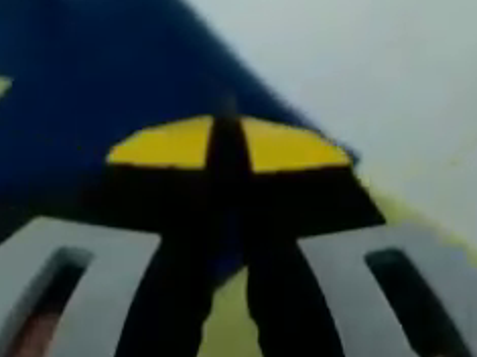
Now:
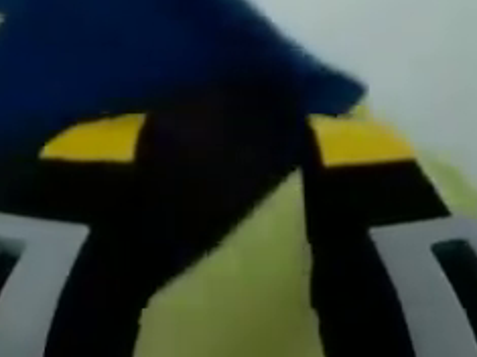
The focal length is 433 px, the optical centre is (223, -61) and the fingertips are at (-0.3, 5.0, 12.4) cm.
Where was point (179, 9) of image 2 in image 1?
[178, 74]
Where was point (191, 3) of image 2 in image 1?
[190, 68]
